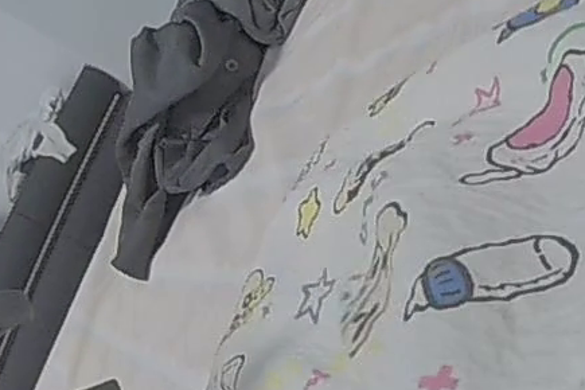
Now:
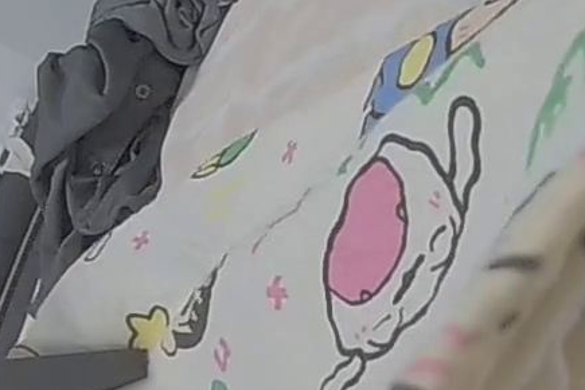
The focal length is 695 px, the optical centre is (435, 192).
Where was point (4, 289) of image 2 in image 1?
[36, 261]
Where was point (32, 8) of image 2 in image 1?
out of view
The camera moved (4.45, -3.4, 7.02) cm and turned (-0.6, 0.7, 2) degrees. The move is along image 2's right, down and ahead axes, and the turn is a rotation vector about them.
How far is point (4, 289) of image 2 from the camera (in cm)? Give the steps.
Same point in image 1: (36, 261)
Lens distortion: too large to triangulate
Estimated depth: about 203.3 cm
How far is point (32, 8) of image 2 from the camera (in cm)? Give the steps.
Same point in image 1: out of view, so can't triangulate
Estimated depth: about 220.2 cm
